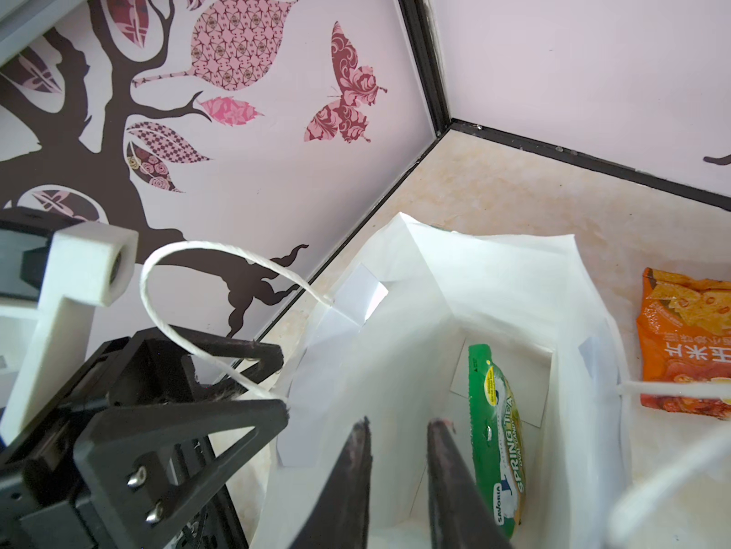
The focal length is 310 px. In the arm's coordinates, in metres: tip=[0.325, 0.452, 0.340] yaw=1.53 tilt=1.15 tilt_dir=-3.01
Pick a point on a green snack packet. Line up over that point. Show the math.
Green snack packet: pixel (495, 424)
Spot straight below the gripper: (496, 489)
Error right in the picture ≈ 0.021 m
Error up in the picture ≈ 0.034 m
Picture right, in the arm's axes = (cos(yaw), sin(yaw)) = (cos(1.53), sin(1.53)) = (0.041, 0.999)
Picture up, in the arm's axes = (-sin(yaw), cos(yaw)) = (-0.999, 0.041)
Move = error right * picture right + error up * picture up = 0.021 * (0.041, 0.999) + 0.034 * (-0.999, 0.041) = (-0.033, 0.022) m
New position = tip + move = (0.325, 0.452) + (-0.033, 0.022) = (0.292, 0.474) m
Length of the move = sqrt((-0.033)^2 + 0.022^2) = 0.040 m
Lined up before the move (within 0.02 m)? 0.040 >= 0.02, so no
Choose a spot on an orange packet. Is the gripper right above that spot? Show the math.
Orange packet: pixel (717, 330)
Spot straight below the gripper: (496, 489)
Error right in the picture ≈ 0.255 m
Error up in the picture ≈ 0.123 m
Picture right, in the arm's axes = (cos(yaw), sin(yaw)) = (cos(1.53), sin(1.53)) = (0.041, 0.999)
Picture up, in the arm's axes = (-sin(yaw), cos(yaw)) = (-0.999, 0.041)
Move = error right * picture right + error up * picture up = 0.255 * (0.041, 0.999) + 0.123 * (-0.999, 0.041) = (-0.112, 0.260) m
New position = tip + move = (0.325, 0.452) + (-0.112, 0.260) = (0.213, 0.712) m
Length of the move = sqrt((-0.112)^2 + 0.260^2) = 0.283 m
Lined up (within 0.02 m)? 0.283 >= 0.02, so no
